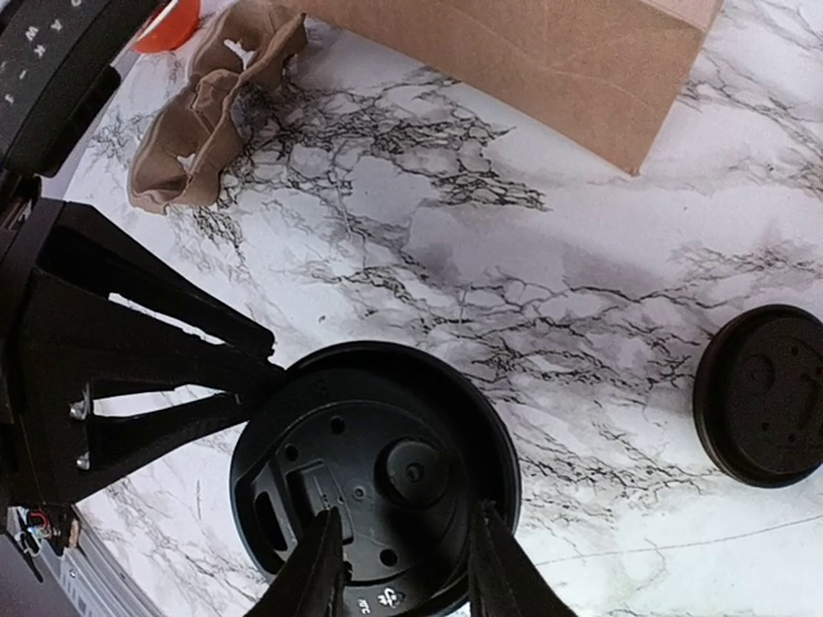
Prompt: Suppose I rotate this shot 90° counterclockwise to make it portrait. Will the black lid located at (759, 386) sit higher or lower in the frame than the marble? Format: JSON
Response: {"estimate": "higher"}

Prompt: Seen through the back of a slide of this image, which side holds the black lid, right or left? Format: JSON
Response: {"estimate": "left"}

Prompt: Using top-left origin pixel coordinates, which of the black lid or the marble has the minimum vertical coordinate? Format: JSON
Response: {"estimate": "the marble"}

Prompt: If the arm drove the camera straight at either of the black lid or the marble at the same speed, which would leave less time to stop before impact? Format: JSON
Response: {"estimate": "the black lid"}

